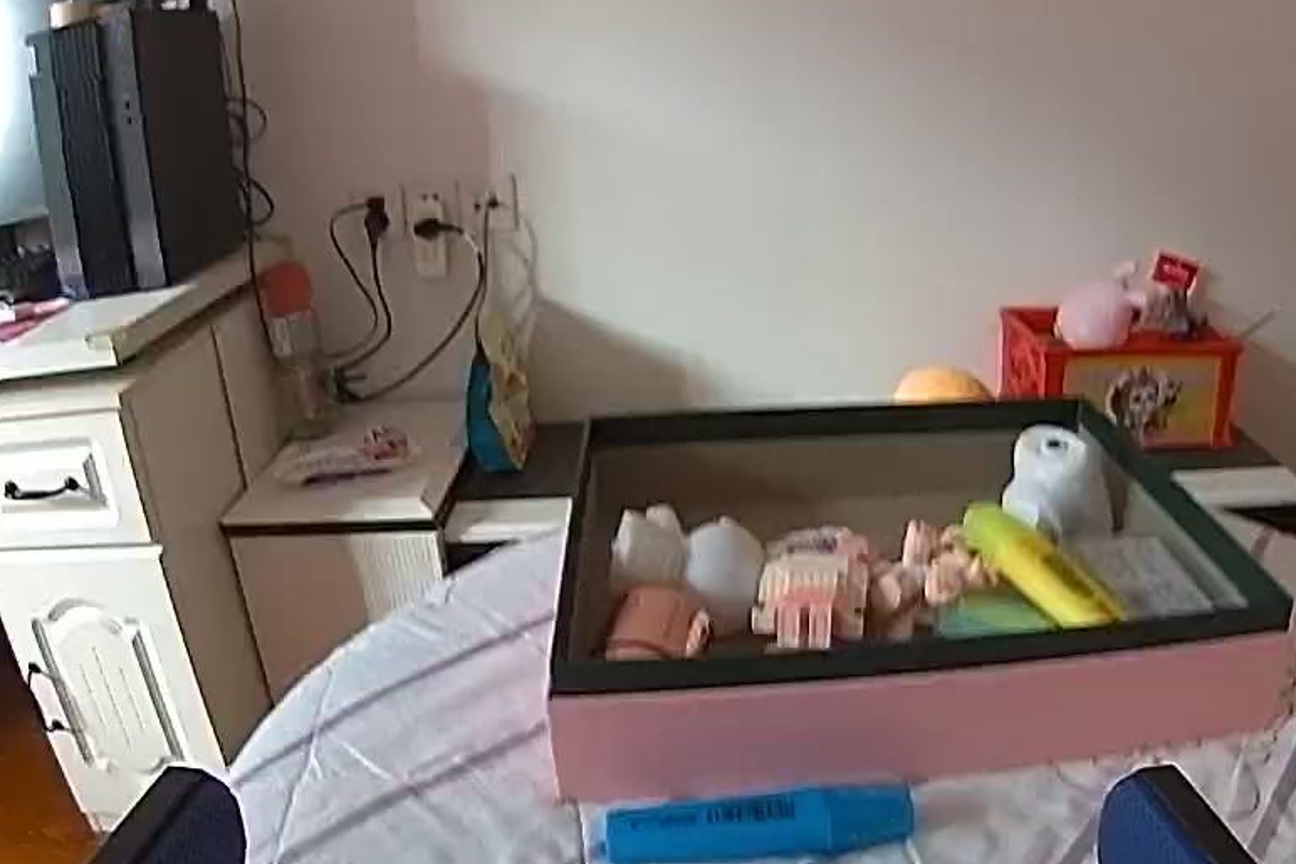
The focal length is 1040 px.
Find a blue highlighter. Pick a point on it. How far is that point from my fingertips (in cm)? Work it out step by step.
Where the fingertips would meet: at (660, 746), depth ≈ 13.1 cm
Blue highlighter: at (793, 822), depth ≈ 32.0 cm
Ahead = object depth − fingertip depth = 32.0 − 13.1 = 18.9 cm
Right of the fingertips ≈ 4.3 cm
Down from the fingertips ≈ 7.7 cm
Distance = √(ahead² + right² + down²) = √(18.9² + 4.3² + 7.7²) = 20.9 cm
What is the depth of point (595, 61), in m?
1.404
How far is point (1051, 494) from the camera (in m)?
0.479
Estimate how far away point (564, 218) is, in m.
1.491
